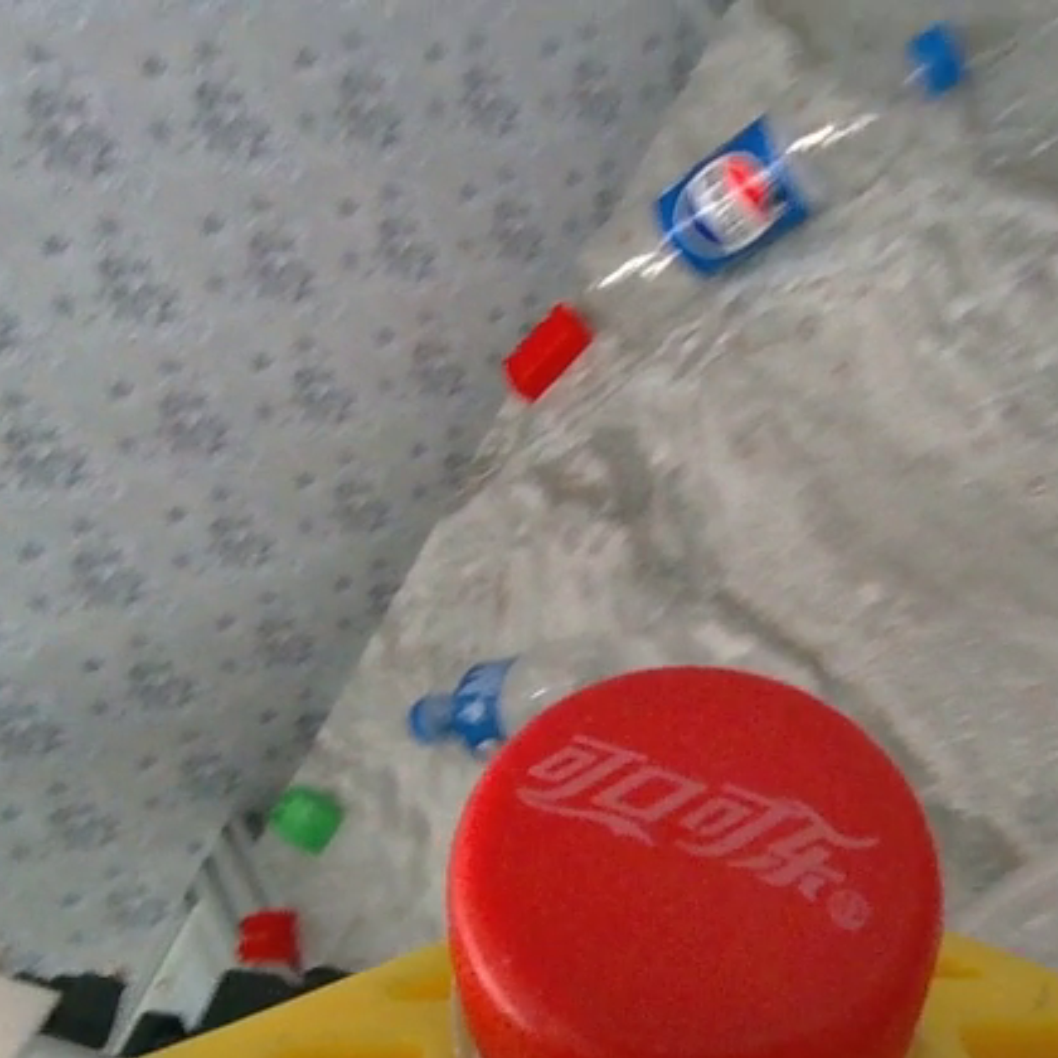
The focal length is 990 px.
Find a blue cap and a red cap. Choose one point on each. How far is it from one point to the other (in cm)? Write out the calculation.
Blue cap: pixel (933, 49), depth ≈ 48.0 cm
Red cap: pixel (699, 887), depth ≈ 5.9 cm
Difference across the image ≈ 31.9 cm
Depth difference = 48.0 - 5.9 = 42.1 cm
Distance = sqrt(difference across the image^2 + depth difference^2) = sqrt(31.9^2 + 42.1^2) = 52.8 cm
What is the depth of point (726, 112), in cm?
64.9
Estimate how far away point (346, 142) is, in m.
0.62
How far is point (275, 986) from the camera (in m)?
0.25
